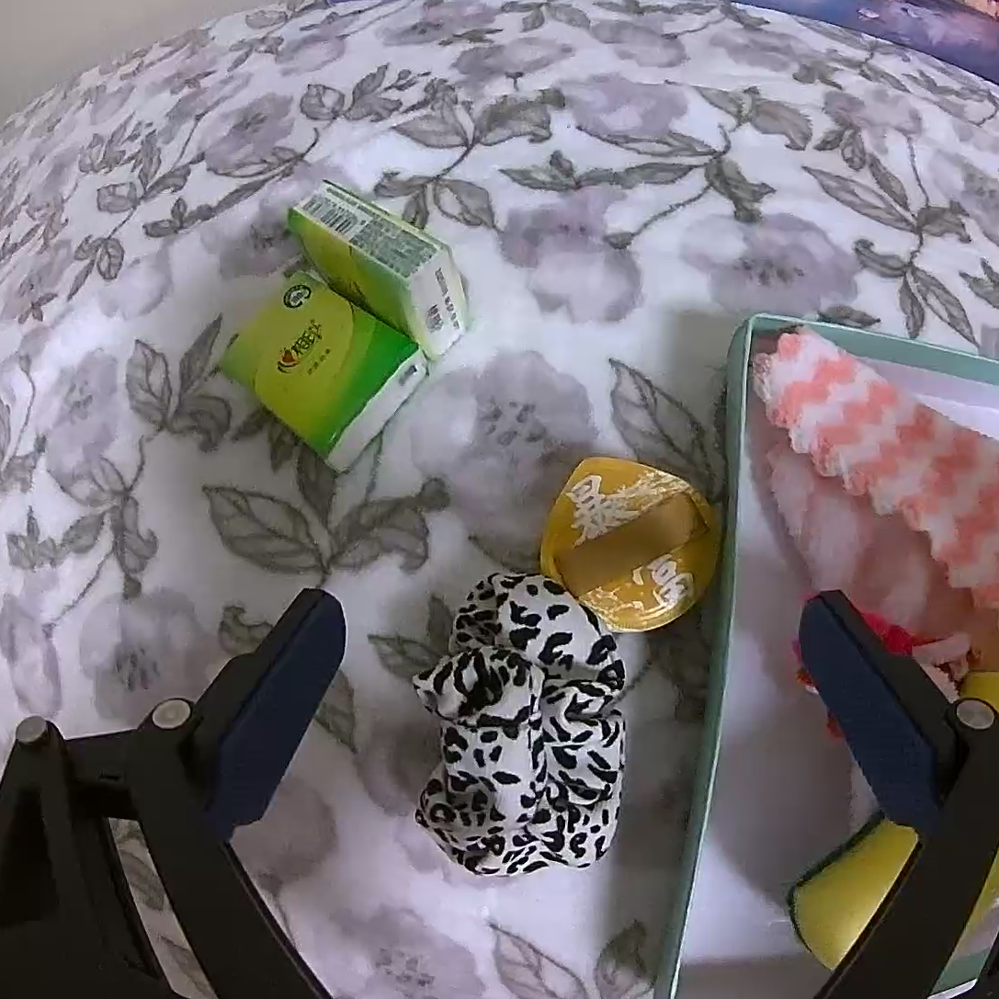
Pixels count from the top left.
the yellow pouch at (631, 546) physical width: 0.052 m
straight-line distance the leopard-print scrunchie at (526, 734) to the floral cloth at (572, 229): 0.184 m
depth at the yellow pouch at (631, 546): 0.158 m
